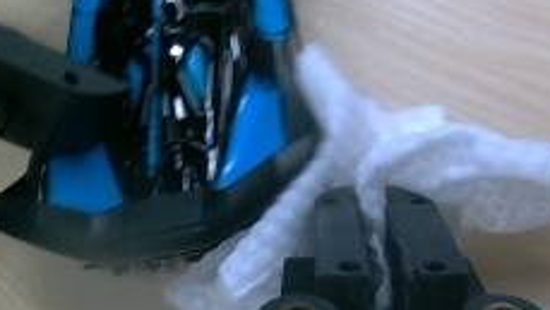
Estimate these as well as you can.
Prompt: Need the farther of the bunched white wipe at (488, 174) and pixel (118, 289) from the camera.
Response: pixel (118, 289)

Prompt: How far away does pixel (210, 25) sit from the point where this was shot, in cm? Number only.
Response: 13.0

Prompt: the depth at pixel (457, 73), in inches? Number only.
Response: 6.0

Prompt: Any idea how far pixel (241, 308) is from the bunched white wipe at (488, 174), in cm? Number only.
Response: 5.3

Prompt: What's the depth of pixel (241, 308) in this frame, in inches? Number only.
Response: 3.9

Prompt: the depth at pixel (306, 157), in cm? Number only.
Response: 9.5

